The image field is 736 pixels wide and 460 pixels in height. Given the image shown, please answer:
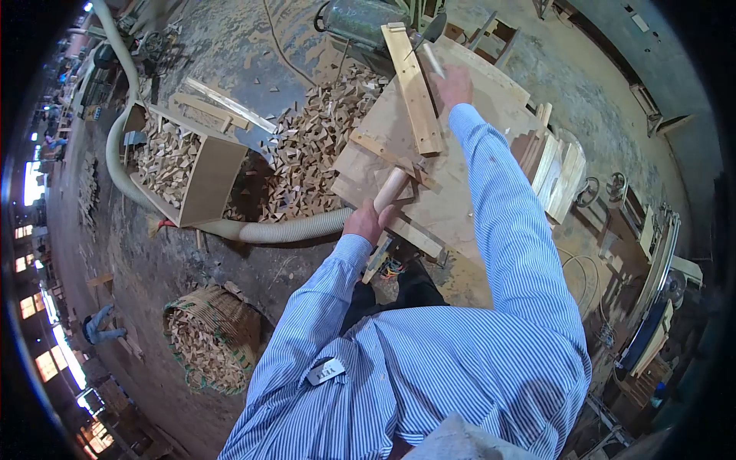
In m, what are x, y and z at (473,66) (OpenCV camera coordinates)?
(0.311, -0.497, 0.530)

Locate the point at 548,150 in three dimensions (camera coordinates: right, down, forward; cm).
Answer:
(46.3, -21.0, 45.2)

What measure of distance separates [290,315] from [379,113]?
51.2 cm

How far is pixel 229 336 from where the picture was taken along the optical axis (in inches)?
42.51

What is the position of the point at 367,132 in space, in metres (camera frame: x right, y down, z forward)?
(-0.004, -0.255, 0.567)

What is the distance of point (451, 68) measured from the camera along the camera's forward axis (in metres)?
0.44

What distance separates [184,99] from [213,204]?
1327 millimetres

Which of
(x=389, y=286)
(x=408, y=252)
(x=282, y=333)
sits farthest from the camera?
(x=389, y=286)

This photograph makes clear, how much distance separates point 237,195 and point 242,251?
16.21 inches

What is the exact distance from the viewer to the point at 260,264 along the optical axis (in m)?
1.53

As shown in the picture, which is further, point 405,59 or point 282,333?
point 405,59

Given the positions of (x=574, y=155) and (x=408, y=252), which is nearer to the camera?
(x=574, y=155)

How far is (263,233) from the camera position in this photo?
1354mm

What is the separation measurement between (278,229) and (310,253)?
0.911 feet

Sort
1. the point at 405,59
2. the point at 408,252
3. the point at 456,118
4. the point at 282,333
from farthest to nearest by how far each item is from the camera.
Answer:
the point at 408,252 > the point at 405,59 > the point at 456,118 > the point at 282,333

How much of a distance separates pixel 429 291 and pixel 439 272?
0.66 meters

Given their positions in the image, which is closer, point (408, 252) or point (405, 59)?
point (405, 59)

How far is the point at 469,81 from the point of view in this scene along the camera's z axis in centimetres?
42.6

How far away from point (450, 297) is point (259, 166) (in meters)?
1.57

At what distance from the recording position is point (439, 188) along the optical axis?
56.9 centimetres

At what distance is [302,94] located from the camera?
134.8 centimetres

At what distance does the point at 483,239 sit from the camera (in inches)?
13.31

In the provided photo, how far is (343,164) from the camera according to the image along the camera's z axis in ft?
1.91
